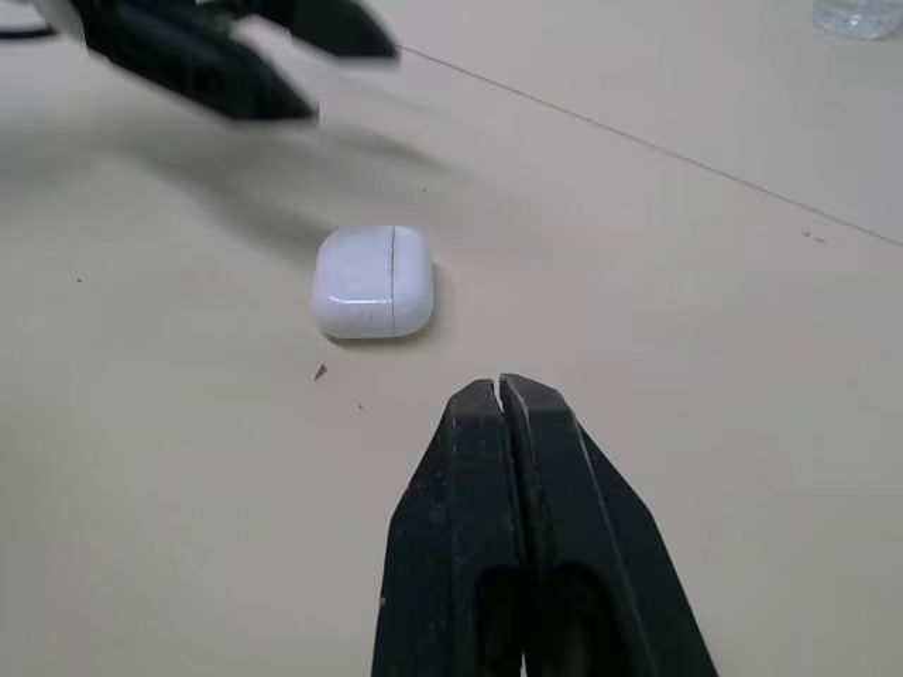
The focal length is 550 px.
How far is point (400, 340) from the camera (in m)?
0.200
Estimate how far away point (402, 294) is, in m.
0.189
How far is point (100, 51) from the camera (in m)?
0.182
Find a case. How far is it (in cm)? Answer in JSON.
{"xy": [374, 282], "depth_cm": 19.0}
